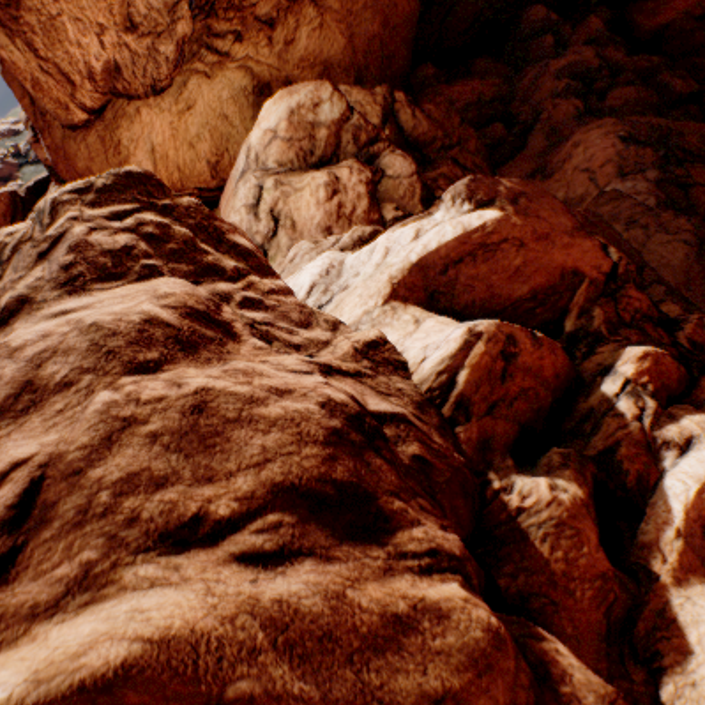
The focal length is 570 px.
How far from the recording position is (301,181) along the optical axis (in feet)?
77.5

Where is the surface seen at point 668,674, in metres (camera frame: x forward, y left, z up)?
(9.72, -4.71, -4.89)

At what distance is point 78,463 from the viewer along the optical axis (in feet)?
23.8

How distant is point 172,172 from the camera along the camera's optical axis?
30.0 metres

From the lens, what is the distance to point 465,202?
13966 mm

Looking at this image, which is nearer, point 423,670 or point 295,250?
point 423,670

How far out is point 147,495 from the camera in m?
7.01

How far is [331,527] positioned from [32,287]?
8141mm

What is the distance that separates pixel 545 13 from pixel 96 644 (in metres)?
42.9

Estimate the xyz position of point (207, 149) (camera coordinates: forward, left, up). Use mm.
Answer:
(29791, 8067, 11217)

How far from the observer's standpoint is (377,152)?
86.1 ft

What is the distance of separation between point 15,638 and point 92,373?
12.5 ft

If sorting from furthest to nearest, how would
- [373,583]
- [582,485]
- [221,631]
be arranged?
[582,485] → [373,583] → [221,631]

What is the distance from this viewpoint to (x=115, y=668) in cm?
530

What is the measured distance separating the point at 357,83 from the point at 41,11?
17.4 metres

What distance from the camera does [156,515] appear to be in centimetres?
685

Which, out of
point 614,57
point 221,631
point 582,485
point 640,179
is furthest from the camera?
point 614,57

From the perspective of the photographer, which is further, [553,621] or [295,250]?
[295,250]

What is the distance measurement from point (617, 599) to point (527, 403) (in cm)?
368

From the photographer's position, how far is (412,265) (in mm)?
13168

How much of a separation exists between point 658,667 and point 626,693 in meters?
0.65

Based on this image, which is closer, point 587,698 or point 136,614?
point 136,614

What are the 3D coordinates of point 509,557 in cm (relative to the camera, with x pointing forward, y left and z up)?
(1049, -262, -352)
